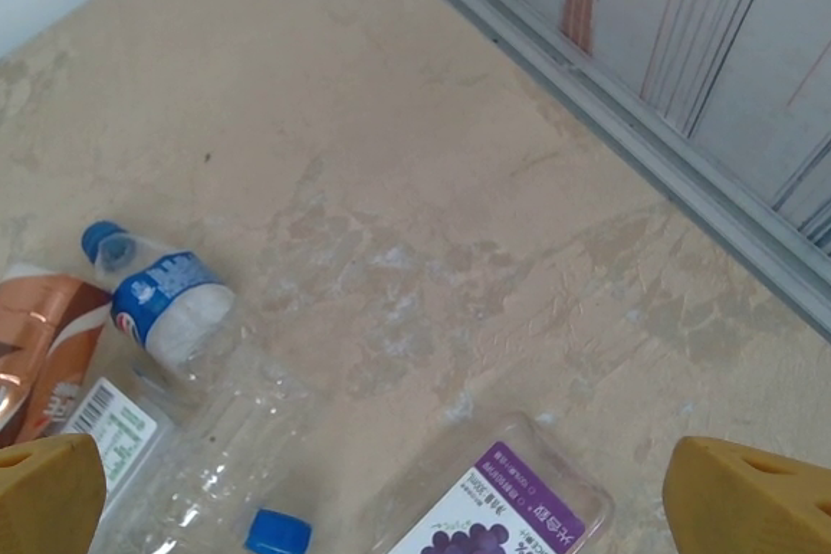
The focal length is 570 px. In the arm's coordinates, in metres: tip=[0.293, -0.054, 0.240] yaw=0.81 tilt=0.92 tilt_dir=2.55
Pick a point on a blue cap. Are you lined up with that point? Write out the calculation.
Blue cap: pixel (278, 536)
Where the gripper would land if lowered straight down: (475, 500)
Gap right in the picture ≈ -0.096 m
Gap up in the picture ≈ -0.015 m
Picture right, in the arm's axes = (cos(yaw), sin(yaw)) = (cos(0.81), sin(0.81)) = (0.689, 0.724)
Picture up, in the arm's axes = (-sin(yaw), cos(yaw)) = (-0.724, 0.689)
Move = gap right × picture right + gap up × picture up = -0.096 × (0.689, 0.724) + (-0.015) × (-0.724, 0.689) = (-0.055, -0.080) m
Goal = tip + move = (0.293, -0.054) + (-0.055, -0.080) = (0.238, -0.134) m
Length of the move = √((-0.055)² + (-0.080)²) = 0.097 m
Lined up (within 0.02 m)? 0.097 ≥ 0.02, so no
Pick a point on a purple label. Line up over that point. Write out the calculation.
Purple label: pixel (521, 488)
Where the gripper would land if lowered straight down: (475, 500)
Gap right in the picture ≈ 0.021 m
Gap up in the picture ≈ 0.005 m
Picture right, in the arm's axes = (cos(yaw), sin(yaw)) = (cos(0.81), sin(0.81)) = (0.689, 0.724)
Picture up, in the arm's axes = (-sin(yaw), cos(yaw)) = (-0.724, 0.689)
Move = gap right × picture right + gap up × picture up = 0.021 × (0.689, 0.724) + 0.005 × (-0.724, 0.689) = (0.011, 0.019) m
Goal = tip + move = (0.293, -0.054) + (0.011, 0.019) = (0.304, -0.035) m
Length of the move = √(0.011² + 0.019²) = 0.022 m
Lined up to begin with (within 0.02 m)? 0.022 ≥ 0.02, so no
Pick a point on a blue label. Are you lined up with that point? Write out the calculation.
Blue label: pixel (144, 294)
Where the gripper would land if lowered straight down: (475, 500)
Gap right in the picture ≈ -0.186 m
Gap up in the picture ≈ 0.113 m
Picture right, in the arm's axes = (cos(yaw), sin(yaw)) = (cos(0.81), sin(0.81)) = (0.689, 0.724)
Picture up, in the arm's axes = (-sin(yaw), cos(yaw)) = (-0.724, 0.689)
Move = gap right × picture right + gap up × picture up = -0.186 × (0.689, 0.724) + 0.113 × (-0.724, 0.689) = (-0.210, -0.057) m
Goal = tip + move = (0.293, -0.054) + (-0.210, -0.057) = (0.083, -0.111) m
Length of the move = √((-0.210)² + (-0.057)²) = 0.218 m
Lined up (within 0.02 m)? 0.218 ≥ 0.02, so no
